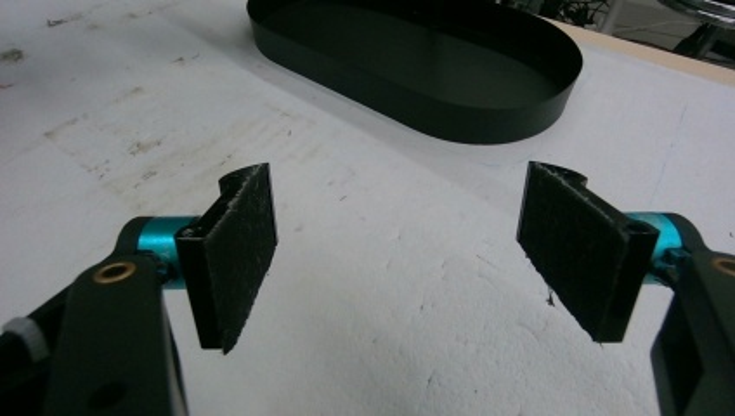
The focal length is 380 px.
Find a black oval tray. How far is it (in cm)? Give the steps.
Pixel: (460, 65)
Edge pixels: (297, 71), (579, 71)
Size in the image = 579 - 297 = 282 px
True size: about 21.5 cm
Depth = focal length * true size / size in the image = 380 * 21.5 / 282 = 29.0 cm
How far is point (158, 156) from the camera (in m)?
0.250
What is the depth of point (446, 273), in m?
0.193
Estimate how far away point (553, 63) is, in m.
0.302
